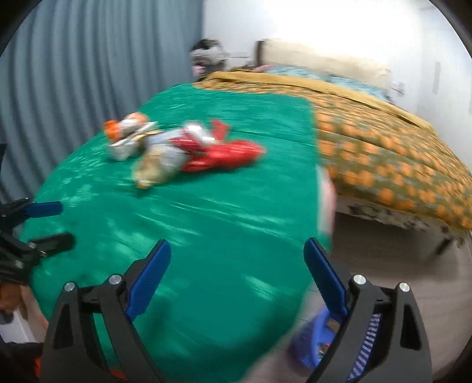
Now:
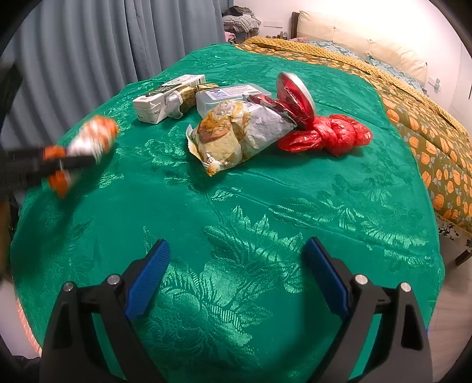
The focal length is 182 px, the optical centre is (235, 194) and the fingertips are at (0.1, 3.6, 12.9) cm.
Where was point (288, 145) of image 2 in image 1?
[189, 168]
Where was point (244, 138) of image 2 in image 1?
[162, 167]
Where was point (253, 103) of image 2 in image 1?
[167, 146]
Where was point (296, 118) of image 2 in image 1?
[192, 151]
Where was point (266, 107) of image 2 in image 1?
[174, 147]
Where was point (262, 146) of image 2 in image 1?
[174, 170]
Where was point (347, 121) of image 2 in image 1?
[242, 144]
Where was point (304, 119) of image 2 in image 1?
[200, 151]
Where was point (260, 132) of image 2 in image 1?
[171, 162]
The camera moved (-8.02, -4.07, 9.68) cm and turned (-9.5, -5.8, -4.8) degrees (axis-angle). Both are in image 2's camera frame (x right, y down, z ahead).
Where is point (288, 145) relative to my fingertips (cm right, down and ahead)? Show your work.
Match in image 1: (189, 168)
Lens distortion: small
Without the rotation = (189, 168) rotated by (9.5, 5.8, 4.8) degrees = (210, 134)
Disparity in x = 210 - 288 = -78 px
Pixels from centre = 210 - 235 = -25 px
Depth = (focal length × move right - pixels from centre × move ahead) / disparity = (182 × (-8.02) - (-25) × 9.68) / (-78) = (-1459.64 - (-242)) / (-78) = -1217.64 / (-78) = 15.6 cm
Right of the camera ≈ 4.8 cm
Down from the camera ≈ -4.4 cm
From the fingertips = (right, down, depth) - fingertips = (4.8, -4.4, 15.6) - (0.1, 3.6, 12.9) = (4.7, -8.0, 2.7) cm
Between the fingers? no
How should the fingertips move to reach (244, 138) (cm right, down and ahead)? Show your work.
Match in image 1: (162, 167)
Lens distortion: too large to triangulate
Depth by eye ≈ 13.7 cm
Right of the camera ≈ 0.7 cm
Down from the camera ≈ -4.4 cm
From the fingertips = (right, down, depth) - fingertips = (0.7, -4.4, 13.7) - (0.1, 3.6, 12.9) = (0.6, -8.0, 0.8) cm
Between the fingers? no
